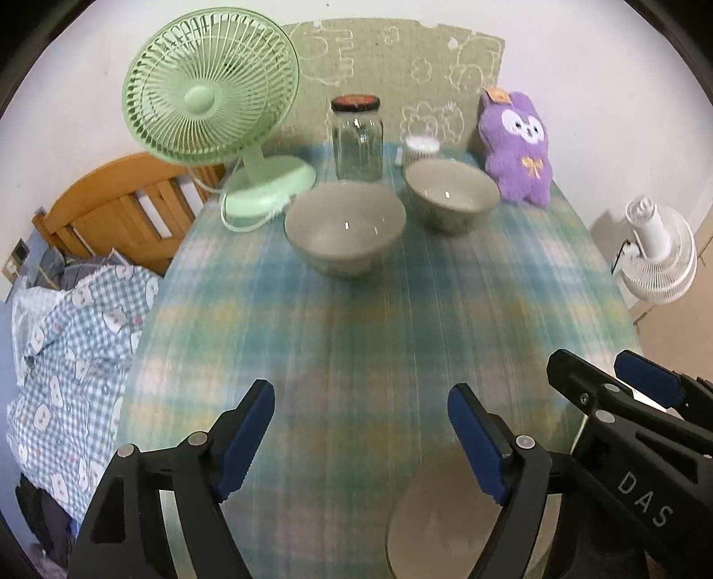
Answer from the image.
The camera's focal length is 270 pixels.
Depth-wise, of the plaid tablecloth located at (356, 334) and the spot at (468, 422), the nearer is the spot at (468, 422).
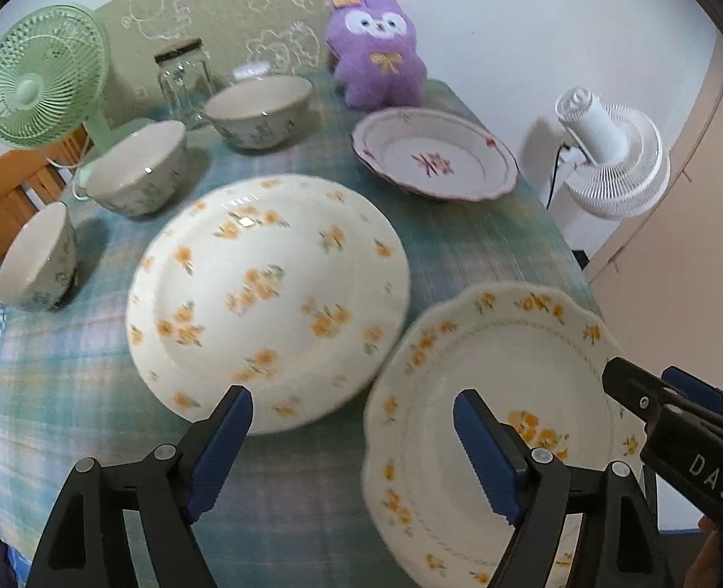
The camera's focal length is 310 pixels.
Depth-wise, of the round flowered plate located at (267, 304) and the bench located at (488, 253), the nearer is the round flowered plate.
